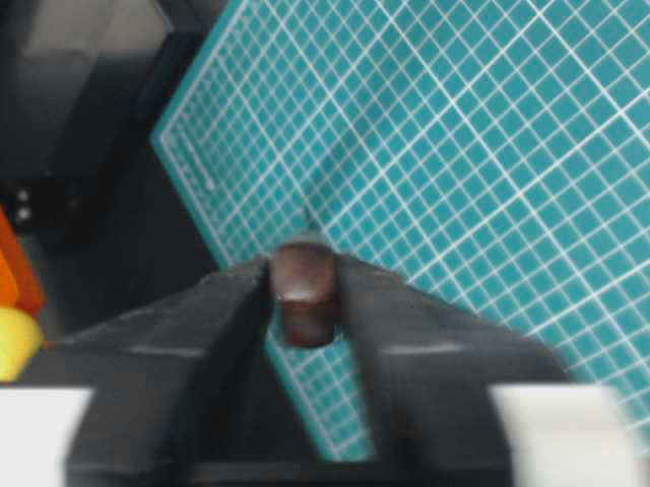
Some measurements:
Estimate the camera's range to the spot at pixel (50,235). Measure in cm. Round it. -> The depth is 56 cm.
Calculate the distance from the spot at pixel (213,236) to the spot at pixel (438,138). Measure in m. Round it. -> That's roughly 0.19 m.
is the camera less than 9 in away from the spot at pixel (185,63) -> nope
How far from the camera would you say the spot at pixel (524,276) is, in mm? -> Around 295 mm.
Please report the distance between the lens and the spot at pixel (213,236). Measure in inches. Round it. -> Somewhere near 17 in.
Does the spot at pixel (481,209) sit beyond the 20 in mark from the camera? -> nope
